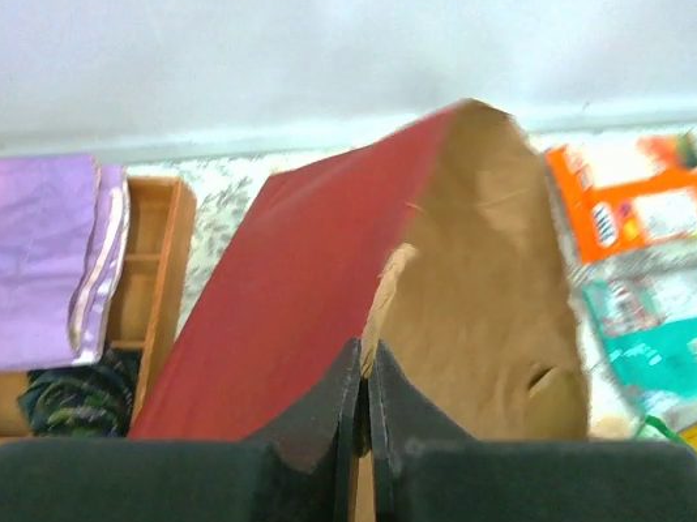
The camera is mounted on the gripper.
1. How much distance separates the camera from the surface at column 153, row 174?
Options: 47 inches | 16 inches | 33 inches | 23 inches
23 inches
2. How far is the surface at column 149, row 256 from where the picture was taken?
Options: 19 inches | 11 inches
19 inches
3. Is the surface at column 52, row 195 farther from the camera than the surface at column 82, row 334, or is it the other way around?
Options: the surface at column 52, row 195 | the surface at column 82, row 334
the surface at column 52, row 195
4. Distance of the surface at column 60, row 245 relative to the surface at column 153, row 174? Give it in inches. Roughly is fine.
6 inches
5. Ranking the surface at column 563, row 18 and the surface at column 645, row 111 by distance from the camera, which comes out farther?
Options: the surface at column 563, row 18 | the surface at column 645, row 111
the surface at column 645, row 111
6. Work out how far the surface at column 60, row 245 is from the camera's viewpoint.
Options: 18 inches | 9 inches | 13 inches | 6 inches
18 inches
